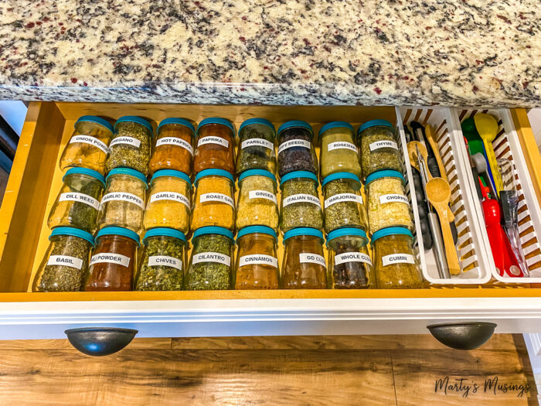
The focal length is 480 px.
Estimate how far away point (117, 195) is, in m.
0.582
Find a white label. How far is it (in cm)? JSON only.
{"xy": [123, 198], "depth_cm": 58.3}
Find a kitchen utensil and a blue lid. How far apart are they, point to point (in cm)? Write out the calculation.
Kitchen utensil: at (442, 209), depth ≈ 60.7 cm
Blue lid: at (73, 233), depth ≈ 56.4 cm
Offset in the image plane ≈ 44.7 cm
Depth offset = 60.7 - 56.4 = 4.3 cm
Total distance = √(offset in the image plane² + depth offset²) = √(44.7² + 4.3²) = 44.9 cm
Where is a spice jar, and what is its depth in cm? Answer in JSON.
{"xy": [123, 199], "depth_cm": 58.3}
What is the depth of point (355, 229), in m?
0.569
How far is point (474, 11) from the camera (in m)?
0.544
